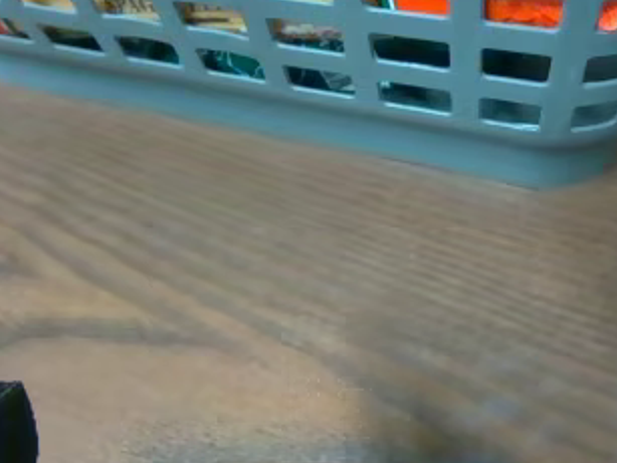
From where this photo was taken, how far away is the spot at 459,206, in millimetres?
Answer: Close to 264 mm.
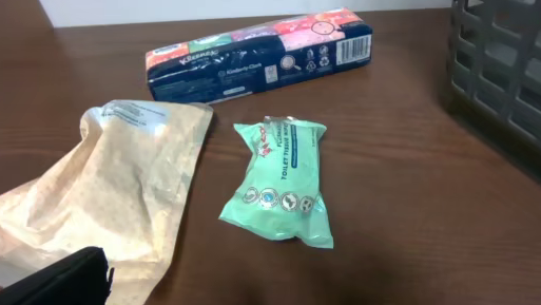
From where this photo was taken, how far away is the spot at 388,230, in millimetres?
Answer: Close to 262 mm.
